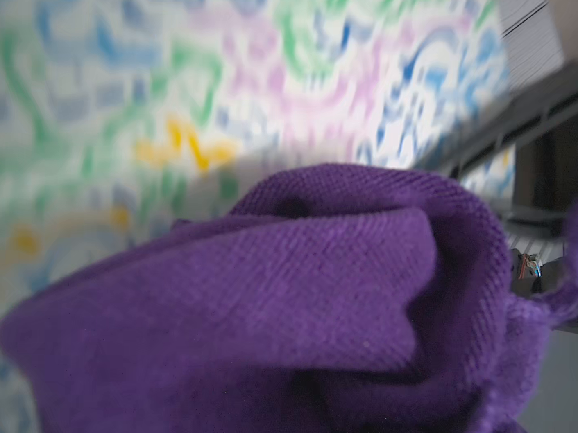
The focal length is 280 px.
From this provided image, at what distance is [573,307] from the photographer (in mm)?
74

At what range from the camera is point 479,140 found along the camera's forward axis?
0.080m

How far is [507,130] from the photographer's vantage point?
7.7cm

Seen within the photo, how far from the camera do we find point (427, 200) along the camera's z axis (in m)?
0.067
